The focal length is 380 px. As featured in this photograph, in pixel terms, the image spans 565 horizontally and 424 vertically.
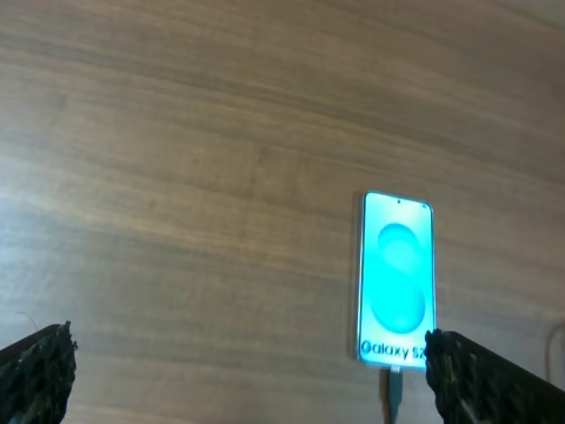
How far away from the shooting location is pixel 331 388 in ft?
0.971

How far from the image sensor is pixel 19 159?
27.5 centimetres

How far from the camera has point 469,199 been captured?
0.393 m

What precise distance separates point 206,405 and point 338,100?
0.293m

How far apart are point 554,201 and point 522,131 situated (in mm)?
85

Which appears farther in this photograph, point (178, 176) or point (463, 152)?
point (463, 152)

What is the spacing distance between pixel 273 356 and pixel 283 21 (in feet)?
1.053

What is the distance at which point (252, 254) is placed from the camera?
0.308 metres

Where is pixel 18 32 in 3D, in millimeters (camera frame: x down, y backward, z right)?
(-151, -305, -222)

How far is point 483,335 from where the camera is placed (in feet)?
1.151

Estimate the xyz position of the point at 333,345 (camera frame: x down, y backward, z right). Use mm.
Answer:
(106, -306, 40)

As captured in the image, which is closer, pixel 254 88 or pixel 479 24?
pixel 254 88

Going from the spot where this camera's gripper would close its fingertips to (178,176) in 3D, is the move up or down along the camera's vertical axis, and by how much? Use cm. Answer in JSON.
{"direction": "up", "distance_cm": 6.4}

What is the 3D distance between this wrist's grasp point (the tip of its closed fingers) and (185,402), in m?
0.204

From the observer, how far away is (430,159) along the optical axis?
1.289 ft

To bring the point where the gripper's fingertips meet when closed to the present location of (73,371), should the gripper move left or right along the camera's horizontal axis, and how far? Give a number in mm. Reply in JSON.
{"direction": "left", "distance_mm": 47}

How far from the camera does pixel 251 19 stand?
0.380m

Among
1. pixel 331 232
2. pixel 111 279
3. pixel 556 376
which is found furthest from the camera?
pixel 556 376

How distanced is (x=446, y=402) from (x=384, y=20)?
1.423 feet

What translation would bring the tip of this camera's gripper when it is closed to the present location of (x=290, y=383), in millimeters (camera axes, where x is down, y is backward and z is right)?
(95, -193, 12)

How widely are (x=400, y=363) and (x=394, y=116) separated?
236mm

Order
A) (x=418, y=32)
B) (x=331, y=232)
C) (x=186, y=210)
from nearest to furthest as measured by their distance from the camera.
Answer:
(x=186, y=210) → (x=331, y=232) → (x=418, y=32)

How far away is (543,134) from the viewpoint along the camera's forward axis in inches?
17.86

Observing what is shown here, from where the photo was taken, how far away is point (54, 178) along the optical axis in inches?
10.98

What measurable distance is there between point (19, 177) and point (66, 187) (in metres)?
0.034

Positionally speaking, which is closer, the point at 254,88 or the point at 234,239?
the point at 234,239

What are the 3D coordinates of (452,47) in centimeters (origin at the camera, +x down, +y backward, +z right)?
(-19.0, -45.2, 19.6)
